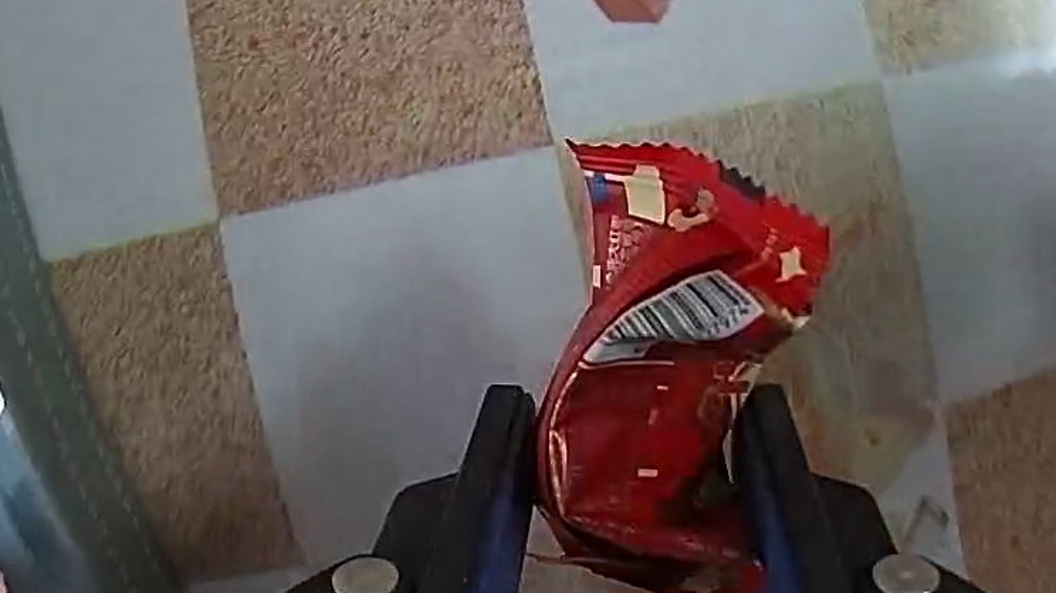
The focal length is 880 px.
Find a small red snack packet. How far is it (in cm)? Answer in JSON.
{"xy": [703, 267], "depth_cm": 9.8}
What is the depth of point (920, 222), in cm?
15.9
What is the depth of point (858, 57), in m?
0.158
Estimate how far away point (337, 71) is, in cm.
14.6
